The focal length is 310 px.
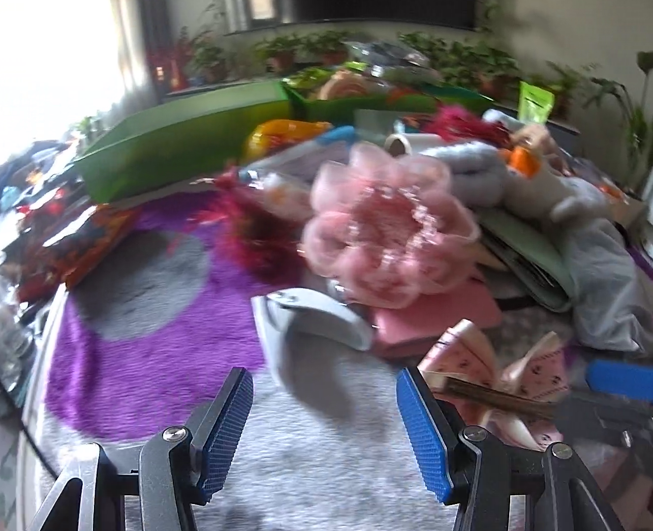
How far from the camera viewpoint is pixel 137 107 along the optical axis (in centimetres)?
201.9

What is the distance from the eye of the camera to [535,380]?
120mm

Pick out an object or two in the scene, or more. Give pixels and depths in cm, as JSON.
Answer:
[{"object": "fuzzy grey-and-purple blanket", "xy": [151, 351], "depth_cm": 16.4}]

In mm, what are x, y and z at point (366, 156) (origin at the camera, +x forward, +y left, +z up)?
(174, -23, 64)

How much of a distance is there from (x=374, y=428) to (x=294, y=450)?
0.038 m

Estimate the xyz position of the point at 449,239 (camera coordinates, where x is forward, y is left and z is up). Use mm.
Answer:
(148, -61, 14)

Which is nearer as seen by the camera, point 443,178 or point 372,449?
point 372,449

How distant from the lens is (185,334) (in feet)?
0.565

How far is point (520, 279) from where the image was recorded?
0.188 meters

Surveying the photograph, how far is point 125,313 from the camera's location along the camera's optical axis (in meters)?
0.186

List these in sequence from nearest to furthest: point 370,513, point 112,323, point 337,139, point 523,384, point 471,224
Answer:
point 370,513 < point 523,384 < point 471,224 < point 112,323 < point 337,139

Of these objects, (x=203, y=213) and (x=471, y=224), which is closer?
(x=471, y=224)

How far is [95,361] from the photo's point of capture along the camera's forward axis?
15.6 centimetres

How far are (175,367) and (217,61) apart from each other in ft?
7.378

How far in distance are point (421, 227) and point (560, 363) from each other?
104 mm

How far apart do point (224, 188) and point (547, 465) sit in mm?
222

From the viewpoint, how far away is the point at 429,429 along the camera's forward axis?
7.6 cm

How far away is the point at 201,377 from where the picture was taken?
5.92 inches
